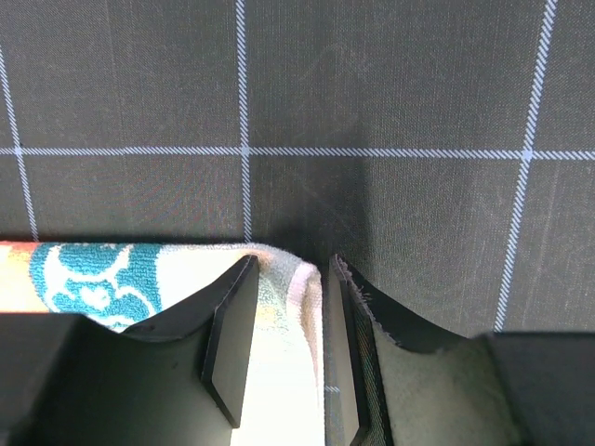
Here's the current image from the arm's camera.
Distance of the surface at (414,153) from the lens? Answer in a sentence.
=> The distance between the camera and the surface at (414,153) comes out to 13.5 cm.
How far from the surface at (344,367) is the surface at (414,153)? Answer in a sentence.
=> The distance from the surface at (414,153) to the surface at (344,367) is 7.9 cm.
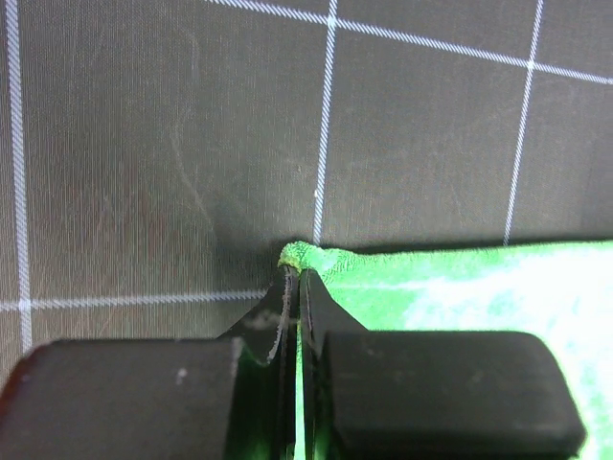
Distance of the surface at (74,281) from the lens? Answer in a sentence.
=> The distance between the camera and the surface at (74,281) comes out to 13.0 cm.
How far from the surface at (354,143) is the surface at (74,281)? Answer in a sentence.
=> The distance from the surface at (74,281) to the surface at (354,143) is 11.8 cm.
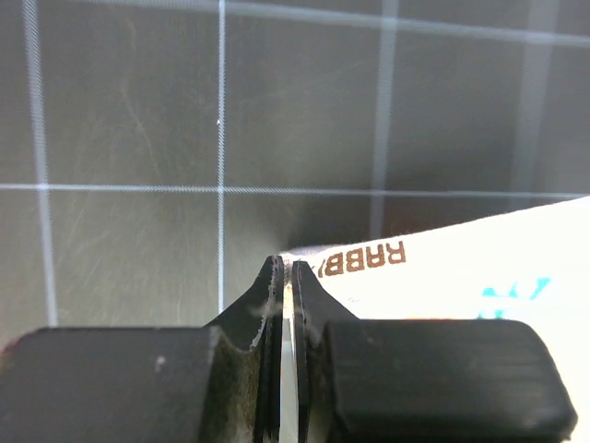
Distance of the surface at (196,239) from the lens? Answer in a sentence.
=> The distance between the camera and the surface at (196,239) comes out to 23.1 cm.
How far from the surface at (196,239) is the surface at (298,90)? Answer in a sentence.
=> The distance from the surface at (298,90) to the surface at (196,239) is 11.3 cm.
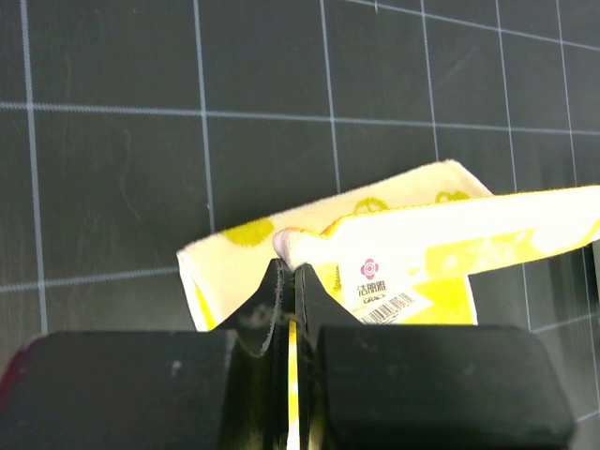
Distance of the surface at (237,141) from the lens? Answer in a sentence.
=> The distance between the camera and the surface at (237,141) comes out to 27.1 cm.
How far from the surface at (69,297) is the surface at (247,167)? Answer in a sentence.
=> The distance from the surface at (247,167) to the surface at (69,297) is 14.3 cm.
